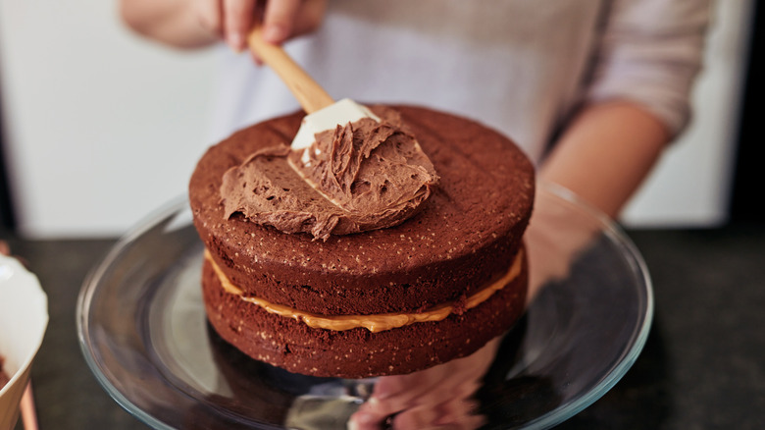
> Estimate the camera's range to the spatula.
The camera is 68.9 cm from the spatula.
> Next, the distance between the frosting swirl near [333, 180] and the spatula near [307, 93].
It comes to 10.0 cm.
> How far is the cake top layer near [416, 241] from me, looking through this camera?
Its depth is about 59.8 cm.
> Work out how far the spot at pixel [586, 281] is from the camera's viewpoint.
That's 70.6 cm.
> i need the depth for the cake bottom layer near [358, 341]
Looks like 62.0 cm.
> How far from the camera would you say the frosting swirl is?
Around 61.0 cm.
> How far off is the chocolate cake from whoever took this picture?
It's about 58.6 cm away.
